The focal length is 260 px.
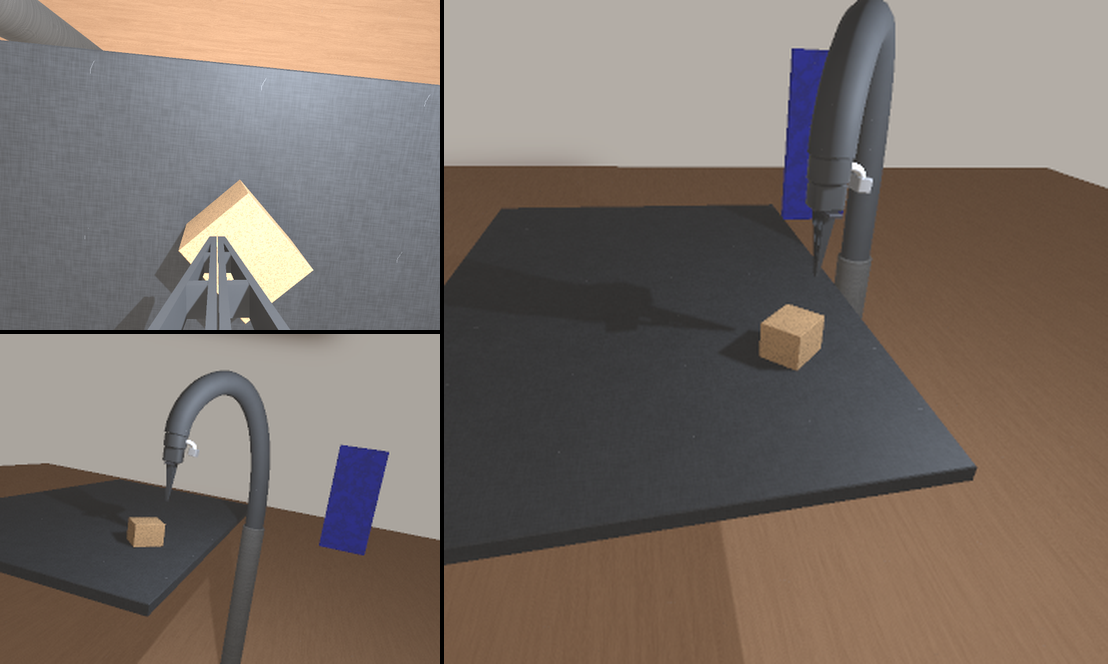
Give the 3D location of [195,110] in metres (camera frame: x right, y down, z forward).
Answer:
(-0.027, -0.060, 0.282)

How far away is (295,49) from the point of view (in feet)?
3.031

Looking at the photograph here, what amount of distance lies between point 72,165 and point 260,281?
0.232 m

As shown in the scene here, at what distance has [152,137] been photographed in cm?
28.5

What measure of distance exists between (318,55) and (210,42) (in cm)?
38.8

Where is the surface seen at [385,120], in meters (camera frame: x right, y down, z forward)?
(0.186, -0.050, 0.289)

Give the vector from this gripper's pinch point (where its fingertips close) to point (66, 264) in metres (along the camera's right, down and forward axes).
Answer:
(-0.176, 0.071, 0.145)

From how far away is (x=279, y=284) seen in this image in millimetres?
232

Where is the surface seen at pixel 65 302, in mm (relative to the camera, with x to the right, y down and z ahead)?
(-183, 162, 304)

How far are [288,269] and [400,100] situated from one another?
0.224m

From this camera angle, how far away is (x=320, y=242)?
30.4cm

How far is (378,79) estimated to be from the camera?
28.5 cm

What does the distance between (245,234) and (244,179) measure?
0.080m

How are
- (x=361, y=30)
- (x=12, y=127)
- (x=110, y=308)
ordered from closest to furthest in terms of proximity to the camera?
(x=12, y=127) < (x=110, y=308) < (x=361, y=30)

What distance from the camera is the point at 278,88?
11.10 inches

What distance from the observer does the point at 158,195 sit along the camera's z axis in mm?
292

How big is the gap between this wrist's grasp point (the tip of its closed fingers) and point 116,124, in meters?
0.192

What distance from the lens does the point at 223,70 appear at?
278mm

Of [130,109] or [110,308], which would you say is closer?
[130,109]

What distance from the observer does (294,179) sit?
0.965 feet

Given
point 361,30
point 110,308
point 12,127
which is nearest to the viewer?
point 12,127

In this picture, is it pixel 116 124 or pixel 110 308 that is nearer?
pixel 116 124

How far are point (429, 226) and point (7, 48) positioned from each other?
51.2 cm

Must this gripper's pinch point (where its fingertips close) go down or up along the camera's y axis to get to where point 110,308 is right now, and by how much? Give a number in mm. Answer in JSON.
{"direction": "down", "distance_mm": 124}

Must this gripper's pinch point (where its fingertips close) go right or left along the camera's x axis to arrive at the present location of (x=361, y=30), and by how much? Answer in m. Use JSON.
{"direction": "right", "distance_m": 0.507}

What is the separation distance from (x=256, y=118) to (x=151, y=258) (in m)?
0.202
